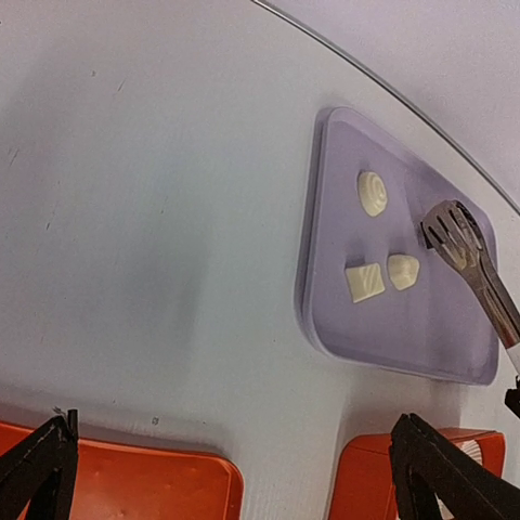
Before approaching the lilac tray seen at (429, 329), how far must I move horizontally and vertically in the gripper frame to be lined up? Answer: Shift 18.4 cm to the right and 11.0 cm down.
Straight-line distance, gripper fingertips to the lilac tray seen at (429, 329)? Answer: The gap is 28.7 cm.
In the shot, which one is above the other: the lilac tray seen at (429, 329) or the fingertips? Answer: The lilac tray seen at (429, 329) appears above the fingertips in the shot.
